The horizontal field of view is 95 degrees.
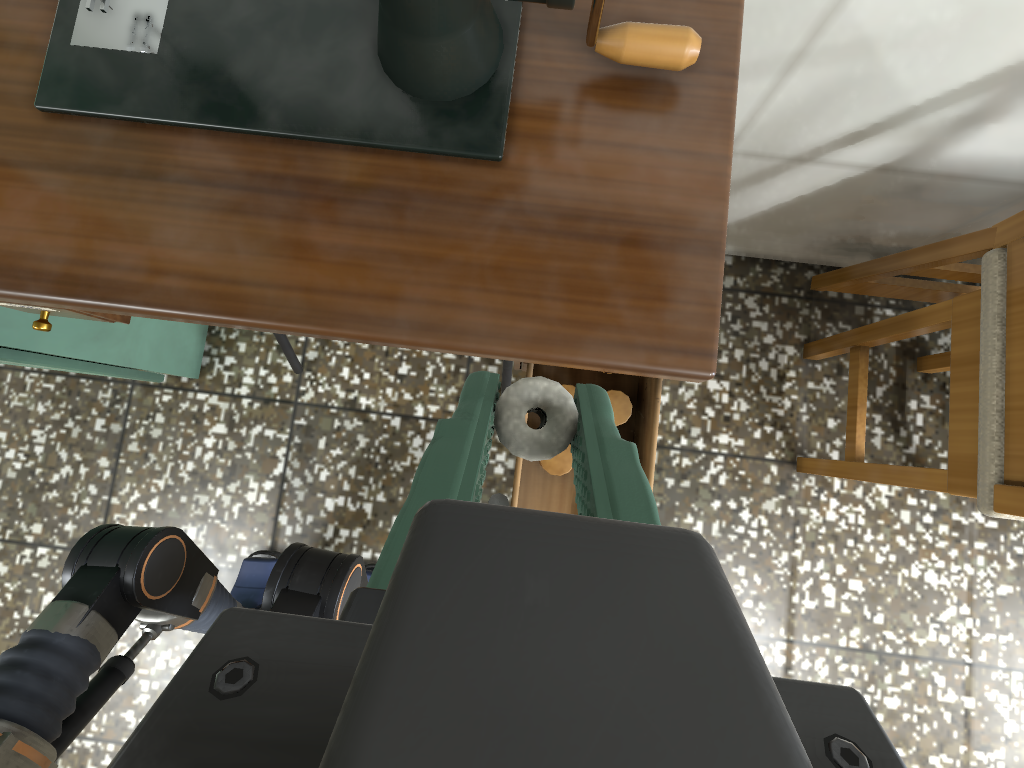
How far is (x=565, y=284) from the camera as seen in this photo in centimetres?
35.9

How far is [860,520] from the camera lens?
109.6cm

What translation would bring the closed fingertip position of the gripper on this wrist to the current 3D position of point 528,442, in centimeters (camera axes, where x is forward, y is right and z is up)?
(-2.7, -0.3, -1.2)

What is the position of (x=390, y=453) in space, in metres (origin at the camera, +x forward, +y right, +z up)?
(1.121, -0.288, -0.165)

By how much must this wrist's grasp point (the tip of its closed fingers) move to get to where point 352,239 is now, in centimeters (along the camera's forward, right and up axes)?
(19.5, -13.1, 11.6)

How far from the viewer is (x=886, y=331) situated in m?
0.880

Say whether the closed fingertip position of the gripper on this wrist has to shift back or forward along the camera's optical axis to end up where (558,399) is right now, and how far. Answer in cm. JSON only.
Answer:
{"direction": "back", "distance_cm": 2.6}

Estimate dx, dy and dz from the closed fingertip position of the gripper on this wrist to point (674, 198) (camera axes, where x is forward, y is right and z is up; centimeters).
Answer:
(19.7, 11.7, 14.8)

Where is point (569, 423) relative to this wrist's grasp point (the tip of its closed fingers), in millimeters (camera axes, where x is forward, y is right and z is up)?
(-27, 9, -6)

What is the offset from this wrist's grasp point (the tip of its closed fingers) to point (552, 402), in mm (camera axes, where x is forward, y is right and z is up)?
(-26, 4, 0)

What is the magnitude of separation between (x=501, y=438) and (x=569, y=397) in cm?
2.4

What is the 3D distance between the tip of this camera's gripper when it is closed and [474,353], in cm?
19.8

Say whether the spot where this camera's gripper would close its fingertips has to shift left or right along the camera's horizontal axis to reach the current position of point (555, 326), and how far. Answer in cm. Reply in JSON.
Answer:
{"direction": "right", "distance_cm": 2.4}

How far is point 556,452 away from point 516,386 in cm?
2.3

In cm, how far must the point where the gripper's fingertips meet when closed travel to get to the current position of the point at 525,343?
18.9

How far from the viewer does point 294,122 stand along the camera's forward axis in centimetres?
36.5

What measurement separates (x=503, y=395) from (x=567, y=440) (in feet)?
0.077

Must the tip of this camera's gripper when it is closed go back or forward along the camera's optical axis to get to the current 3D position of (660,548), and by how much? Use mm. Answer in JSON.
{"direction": "back", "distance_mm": 122}

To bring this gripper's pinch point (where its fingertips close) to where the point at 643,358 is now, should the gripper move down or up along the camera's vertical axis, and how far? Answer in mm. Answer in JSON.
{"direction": "up", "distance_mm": 24}

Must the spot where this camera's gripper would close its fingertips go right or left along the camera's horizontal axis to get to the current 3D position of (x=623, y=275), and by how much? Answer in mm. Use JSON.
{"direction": "right", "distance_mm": 76}
